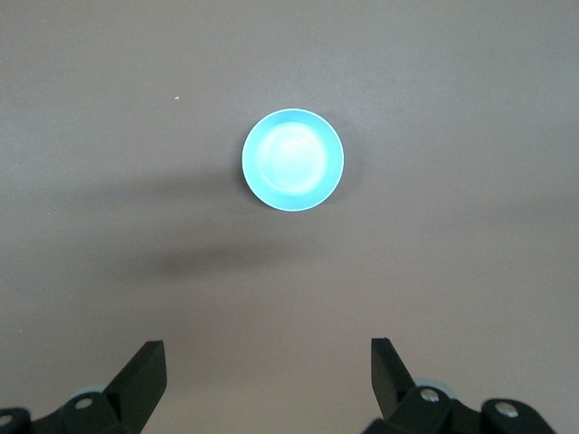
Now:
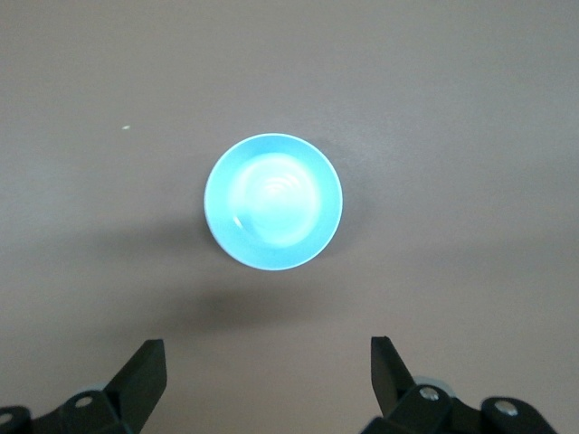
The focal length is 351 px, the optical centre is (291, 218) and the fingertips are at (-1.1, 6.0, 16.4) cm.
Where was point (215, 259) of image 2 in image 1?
[241, 201]
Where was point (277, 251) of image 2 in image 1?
[291, 198]
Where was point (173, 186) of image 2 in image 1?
[214, 145]
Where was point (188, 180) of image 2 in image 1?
[226, 140]
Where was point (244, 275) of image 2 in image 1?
[261, 215]
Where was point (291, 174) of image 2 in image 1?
[305, 139]
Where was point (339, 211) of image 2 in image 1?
[340, 169]
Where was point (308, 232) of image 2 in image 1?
[315, 185]
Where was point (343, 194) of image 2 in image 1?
[344, 156]
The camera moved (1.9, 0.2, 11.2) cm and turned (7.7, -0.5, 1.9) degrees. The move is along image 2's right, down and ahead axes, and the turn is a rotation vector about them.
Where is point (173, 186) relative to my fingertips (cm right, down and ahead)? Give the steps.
In image 1: (214, 145)
Lens distortion: small
With the camera's turn undone = (214, 145) rotated by (-7.7, 0.5, -1.9) degrees = (217, 196)
Parallax in x = 217 - 173 = 44 px
Pixels from centre = 217 - 291 = -74 px
Depth = (focal length * move right - pixels from centre * move ahead) / parallax = (351 * 1.9 - (-74) * 11.2) / 44 = (666.9 - (-828.8)) / 44 = 1495.7 / 44 = 34.0 cm
Right of the camera = (x - centre x) * depth / focal length = (173 - 291) * 34.0 / 351 = -11.4 cm
Down from the camera = (y - centre y) * depth / focal length = (186 - 218) * 34.0 / 351 = -3.1 cm
Offset = (right, down, depth) - fingertips = (-11.4, -3.1, 34.0) - (-1.1, 6.0, 16.4) = (-10.3, -9.1, 17.6) cm
Would the fingertips close on that exact spot? no
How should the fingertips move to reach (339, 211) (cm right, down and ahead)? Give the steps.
In image 1: (340, 169)
Lens distortion: small
With the camera's turn undone = (340, 169) rotated by (-7.7, 0.5, -1.9) degrees = (342, 215)
Parallax in y = 215 - 211 = 4 px, too small to triangulate
Depth ~ 32.2 cm
Right of the camera = (x - centre x) * depth / focal length = (339 - 291) * 32.2 / 351 = 4.4 cm
Down from the camera = (y - centre y) * depth / focal length = (211 - 218) * 32.2 / 351 = -0.6 cm
Offset = (right, down, depth) - fingertips = (4.4, -0.6, 32.2) - (-1.1, 6.0, 16.4) = (5.5, -6.6, 15.8) cm
Would the fingertips close on that exact spot? no
